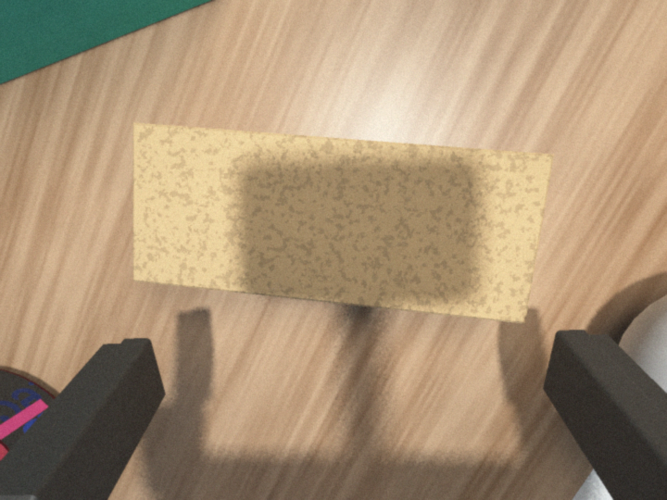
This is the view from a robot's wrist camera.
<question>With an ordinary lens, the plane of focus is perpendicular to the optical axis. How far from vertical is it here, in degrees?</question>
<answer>79 degrees.</answer>
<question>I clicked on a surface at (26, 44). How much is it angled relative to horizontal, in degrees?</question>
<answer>90 degrees.</answer>
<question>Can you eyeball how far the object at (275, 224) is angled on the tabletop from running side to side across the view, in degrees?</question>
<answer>5 degrees.</answer>
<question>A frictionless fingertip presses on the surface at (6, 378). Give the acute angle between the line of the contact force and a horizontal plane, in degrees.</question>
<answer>1 degree.</answer>
